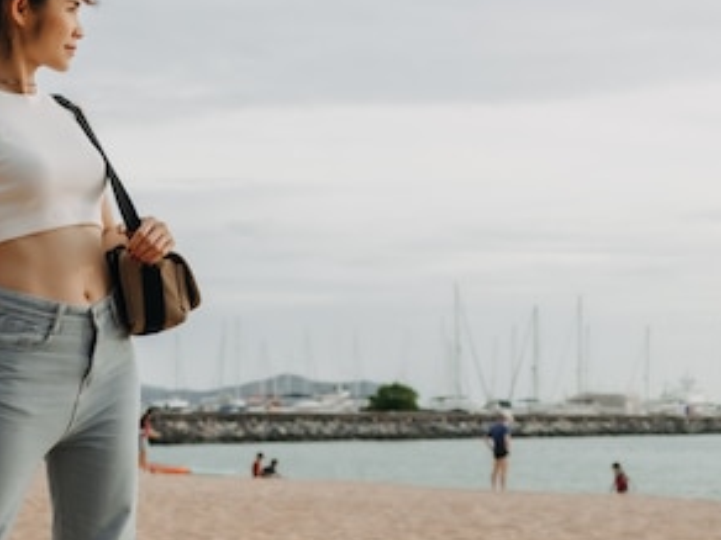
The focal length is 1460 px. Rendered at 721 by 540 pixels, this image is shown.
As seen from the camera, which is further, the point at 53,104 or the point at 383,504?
the point at 383,504

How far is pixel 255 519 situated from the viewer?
14863 millimetres

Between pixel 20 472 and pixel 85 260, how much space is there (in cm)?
48

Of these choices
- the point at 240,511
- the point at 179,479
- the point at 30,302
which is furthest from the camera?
the point at 179,479

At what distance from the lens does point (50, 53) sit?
3.27 meters

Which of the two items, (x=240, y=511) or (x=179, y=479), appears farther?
(x=179, y=479)

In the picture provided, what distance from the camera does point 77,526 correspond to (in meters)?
3.23

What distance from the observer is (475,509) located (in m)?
18.1

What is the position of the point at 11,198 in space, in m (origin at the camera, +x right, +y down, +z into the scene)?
(-0.75, -0.15, 3.12)

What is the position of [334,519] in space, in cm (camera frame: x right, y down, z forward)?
(-28, 265, 1536)

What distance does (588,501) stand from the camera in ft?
67.9

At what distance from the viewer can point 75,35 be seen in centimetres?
331

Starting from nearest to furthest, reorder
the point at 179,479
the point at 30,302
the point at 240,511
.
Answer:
the point at 30,302
the point at 240,511
the point at 179,479

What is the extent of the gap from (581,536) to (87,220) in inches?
434

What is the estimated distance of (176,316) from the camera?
3221mm

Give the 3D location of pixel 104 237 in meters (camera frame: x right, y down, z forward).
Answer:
(-0.58, -0.07, 3.27)

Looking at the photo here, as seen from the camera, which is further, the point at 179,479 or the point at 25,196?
the point at 179,479

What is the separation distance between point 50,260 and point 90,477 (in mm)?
498

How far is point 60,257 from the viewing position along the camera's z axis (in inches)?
124

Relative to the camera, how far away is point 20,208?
3.12 meters

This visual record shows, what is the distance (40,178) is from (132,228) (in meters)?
0.25

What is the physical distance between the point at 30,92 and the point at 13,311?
0.52 meters

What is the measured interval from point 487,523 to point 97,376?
12.4 m
